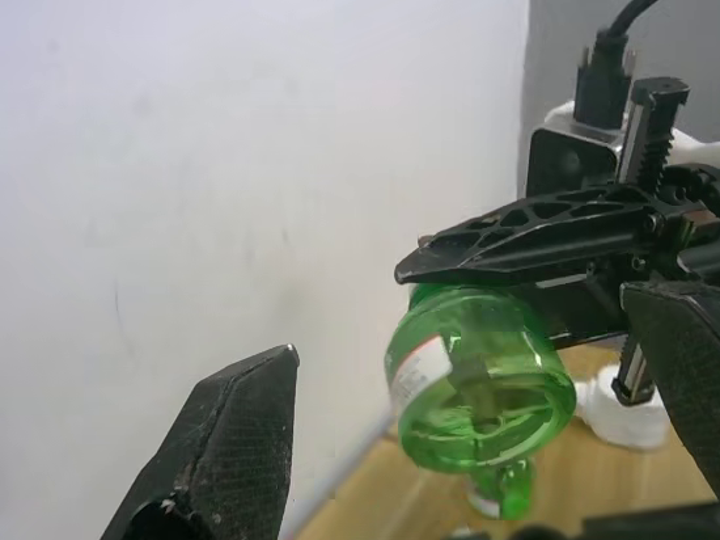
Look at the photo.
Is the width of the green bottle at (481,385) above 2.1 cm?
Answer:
yes
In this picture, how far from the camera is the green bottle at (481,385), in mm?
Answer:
It's roughly 117 mm from the lens.
